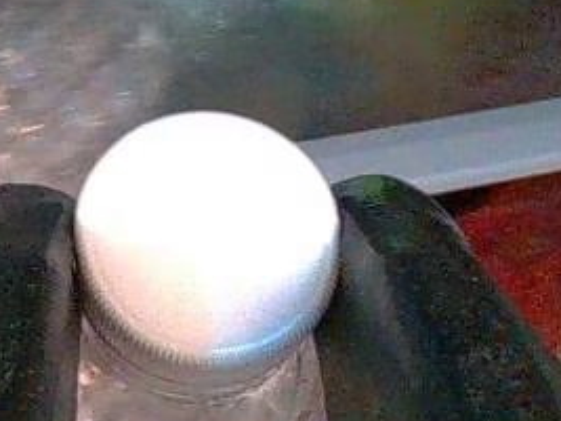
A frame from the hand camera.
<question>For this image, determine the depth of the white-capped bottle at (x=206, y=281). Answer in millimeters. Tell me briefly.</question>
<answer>The distance between the lens and the white-capped bottle at (x=206, y=281) is 87 millimeters.</answer>
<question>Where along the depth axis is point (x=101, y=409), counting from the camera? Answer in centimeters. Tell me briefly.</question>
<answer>In this image, the depth of point (x=101, y=409) is roughly 11.0 centimeters.</answer>
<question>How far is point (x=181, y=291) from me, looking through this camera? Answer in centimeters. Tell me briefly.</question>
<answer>Looking through the camera, point (x=181, y=291) is about 8.7 centimeters away.</answer>
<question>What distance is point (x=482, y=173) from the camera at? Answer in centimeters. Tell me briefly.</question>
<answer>The camera is separated from point (x=482, y=173) by 34.9 centimeters.</answer>
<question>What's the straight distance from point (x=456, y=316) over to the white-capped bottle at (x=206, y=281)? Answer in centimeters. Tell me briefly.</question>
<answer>From point (x=456, y=316) to the white-capped bottle at (x=206, y=281) it is 2.5 centimeters.</answer>
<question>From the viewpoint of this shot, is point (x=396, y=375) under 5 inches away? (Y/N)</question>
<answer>Y</answer>
